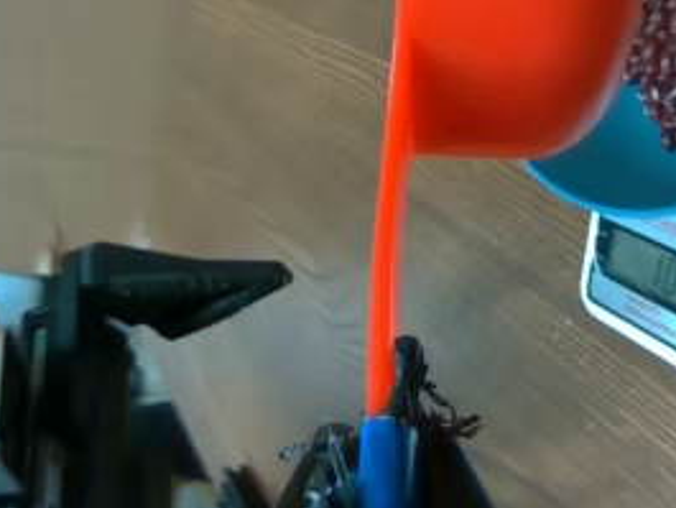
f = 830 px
1. From the camera, how far is the spot at [31, 54]? Reply in plain English.
About 35.7 inches from the camera.
2. The spot at [167, 213] vs the spot at [241, 333]: is the first one nearer the camera?
nope
3. How much is the distance from the spot at [241, 333] to the spot at [136, 294]? Reply in plain English.
It's about 16.4 inches.
4. What's the z-distance of the spot at [136, 294] from the camera? Reply in plain English.
13.4 inches.
5. Does the spot at [325, 269] appear closer to the camera than the spot at [238, 164] in this picture?
yep
6. How distant is the spot at [325, 269] from the spot at [633, 276]? Reply in plain English.
Roughly 12.2 inches.
7. Please tell me the depth of the spot at [633, 276] as seen from the camera. Reply in plain English.
It's roughly 13.3 inches from the lens.
